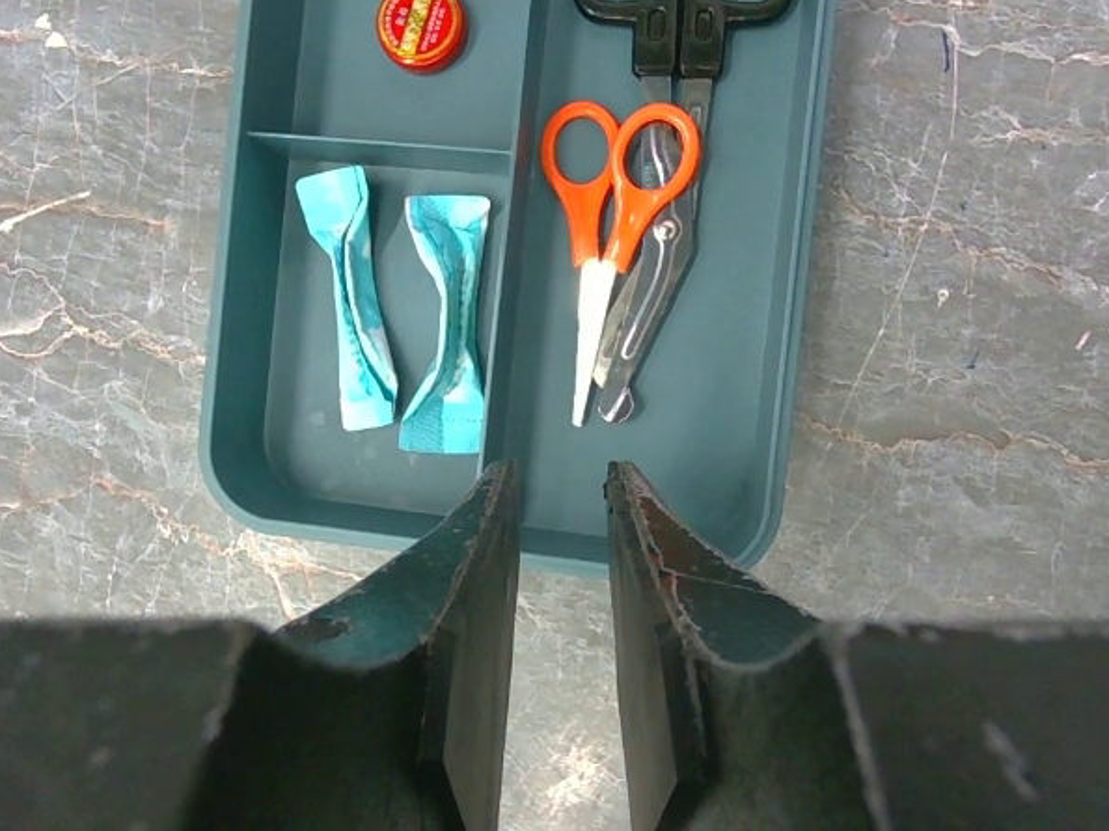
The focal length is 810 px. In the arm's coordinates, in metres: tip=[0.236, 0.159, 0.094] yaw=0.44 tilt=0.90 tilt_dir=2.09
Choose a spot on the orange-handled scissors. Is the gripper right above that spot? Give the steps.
Orange-handled scissors: at (636, 202)
Going straight down, the gripper lands at: (596, 446)
Error right in the picture: about 0.012 m
Error up in the picture: about 0.068 m
Picture right, in the arm's axes = (cos(yaw), sin(yaw)) = (cos(0.44), sin(0.44)) = (0.905, 0.426)
Picture up, in the arm's axes = (-sin(yaw), cos(yaw)) = (-0.426, 0.905)
Move = error right * picture right + error up * picture up = 0.012 * (0.905, 0.426) + 0.068 * (-0.426, 0.905) = (-0.018, 0.067) m
Goal = tip + move = (0.236, 0.159) + (-0.018, 0.067) = (0.218, 0.226) m
Length of the move = sqrt((-0.018)^2 + 0.067^2) = 0.069 m
Lined up (within 0.02 m)? 0.069 >= 0.02, so no
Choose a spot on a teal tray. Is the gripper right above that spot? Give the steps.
Teal tray: at (438, 131)
Going straight down, the gripper lands at: (596, 446)
Error right in the picture: about -0.046 m
Error up in the picture: about 0.092 m
Picture right, in the arm's axes = (cos(yaw), sin(yaw)) = (cos(0.44), sin(0.44)) = (0.905, 0.426)
Picture up, in the arm's axes = (-sin(yaw), cos(yaw)) = (-0.426, 0.905)
Move = error right * picture right + error up * picture up = -0.046 * (0.905, 0.426) + 0.092 * (-0.426, 0.905) = (-0.081, 0.064) m
Goal = tip + move = (0.236, 0.159) + (-0.081, 0.064) = (0.155, 0.223) m
Length of the move = sqrt((-0.081)^2 + 0.064^2) = 0.103 m
Lined up (within 0.02 m)? 0.103 >= 0.02, so no
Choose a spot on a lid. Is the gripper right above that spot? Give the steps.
Lid: at (424, 10)
Going straight down, the gripper lands at: (596, 446)
Error right in the picture: about -0.049 m
Error up in the picture: about 0.125 m
Picture right, in the arm's axes = (cos(yaw), sin(yaw)) = (cos(0.44), sin(0.44)) = (0.905, 0.426)
Picture up, in the arm's axes = (-sin(yaw), cos(yaw)) = (-0.426, 0.905)
Move = error right * picture right + error up * picture up = -0.049 * (0.905, 0.426) + 0.125 * (-0.426, 0.905) = (-0.098, 0.092) m
Goal = tip + move = (0.236, 0.159) + (-0.098, 0.092) = (0.138, 0.251) m
Length of the move = sqrt((-0.098)^2 + 0.092^2) = 0.134 m
Lined up (within 0.02 m)? 0.134 >= 0.02, so no
